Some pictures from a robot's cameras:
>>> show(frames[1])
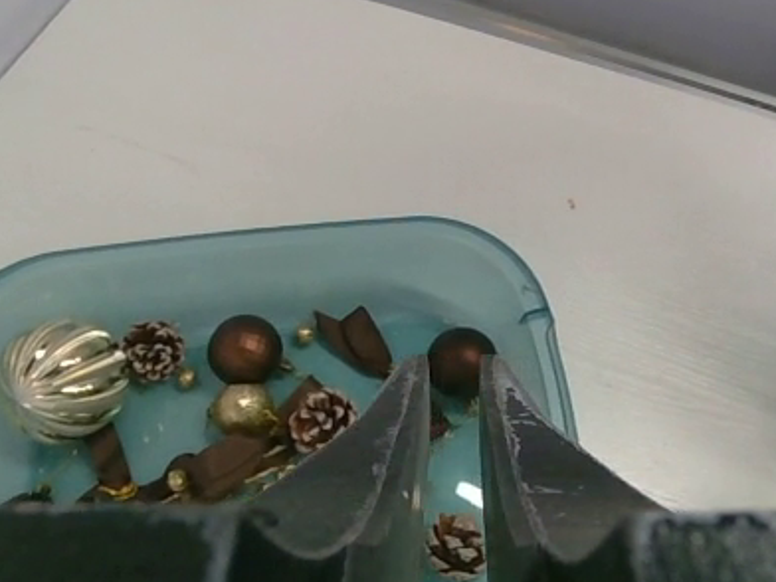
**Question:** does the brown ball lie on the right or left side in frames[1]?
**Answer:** left

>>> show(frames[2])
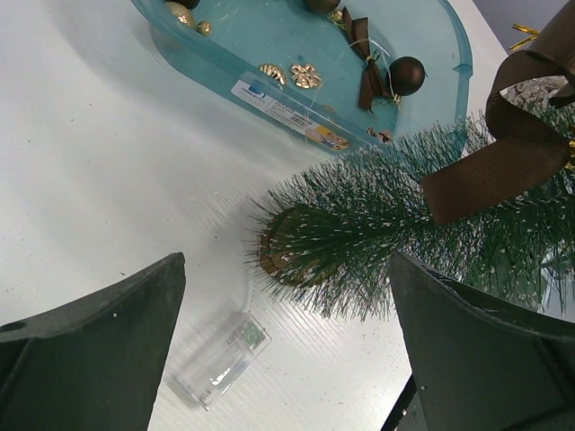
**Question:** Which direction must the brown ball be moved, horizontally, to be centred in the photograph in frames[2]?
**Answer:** left

